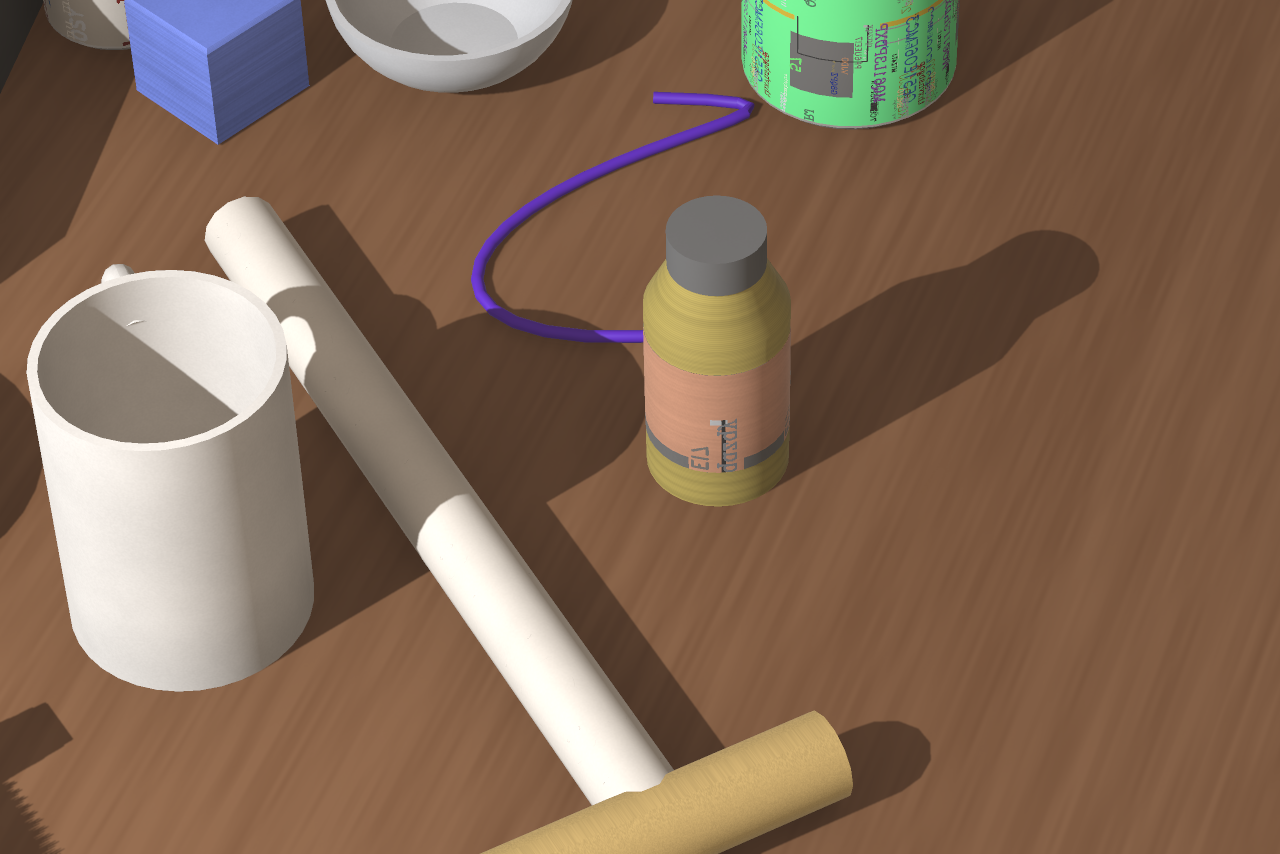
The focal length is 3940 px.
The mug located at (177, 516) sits 1114 mm from the camera.
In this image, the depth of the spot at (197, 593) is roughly 1137 mm.
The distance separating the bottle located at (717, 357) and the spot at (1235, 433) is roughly 177 mm.
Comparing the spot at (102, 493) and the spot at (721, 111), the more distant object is the spot at (721, 111).
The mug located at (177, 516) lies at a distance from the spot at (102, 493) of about 22 mm.
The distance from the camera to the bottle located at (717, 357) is 1170 mm.
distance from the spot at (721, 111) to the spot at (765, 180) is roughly 39 mm
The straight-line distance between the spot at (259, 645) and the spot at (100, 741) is 54 mm.
